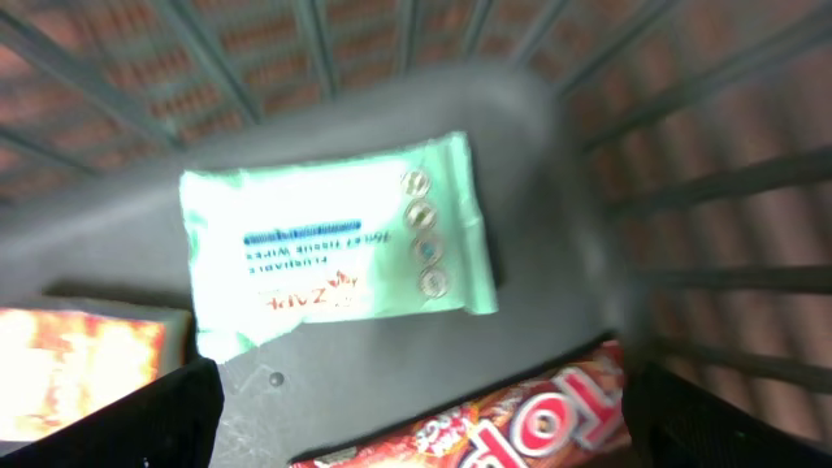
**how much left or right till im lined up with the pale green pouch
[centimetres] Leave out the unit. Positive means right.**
-3.5

